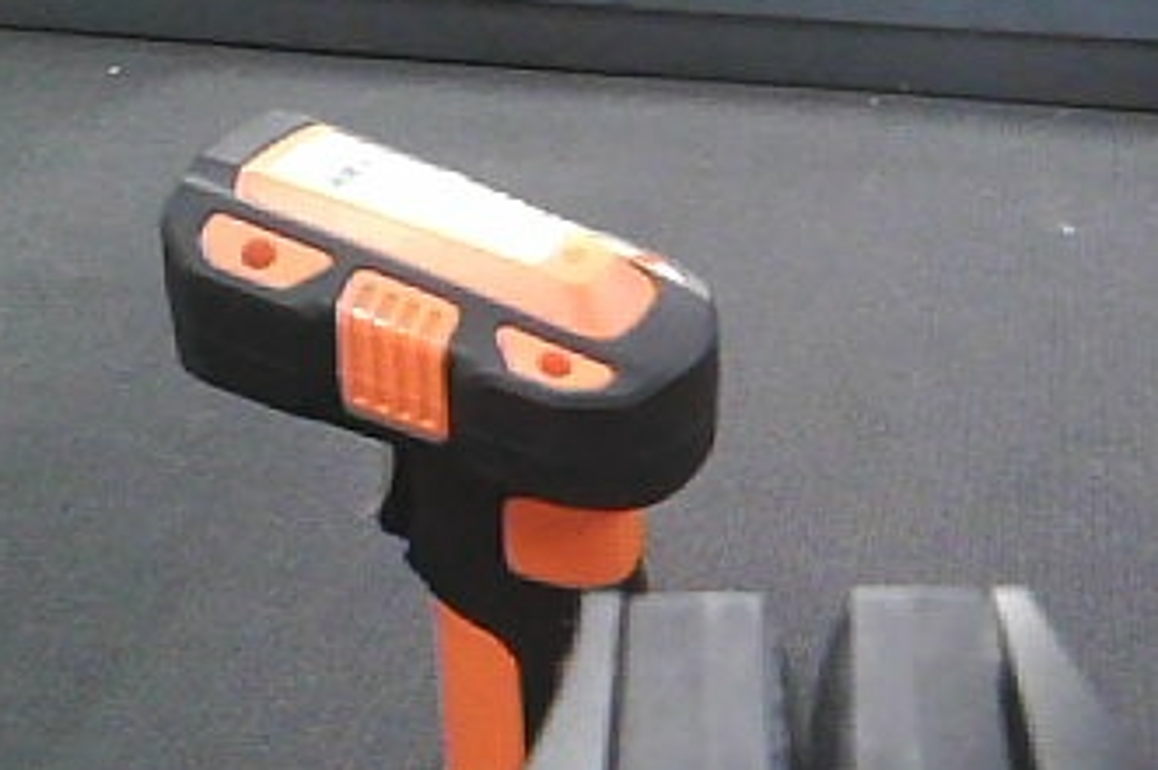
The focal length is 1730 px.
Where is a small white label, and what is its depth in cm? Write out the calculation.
Location: (348, 169)
Endpoints: (293, 150), (560, 244)
Size in pixels = √((560 − 293)² + (244 − 150)²) = 283 px
Physical size ≈ 5.5 cm
Distance from the camera = focal length × physical size ÷ size in pixels = 1730 × 5.5 ÷ 283 = 33.6 cm
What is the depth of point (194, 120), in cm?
90.1
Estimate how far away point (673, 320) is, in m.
0.338
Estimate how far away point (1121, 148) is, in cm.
88.8
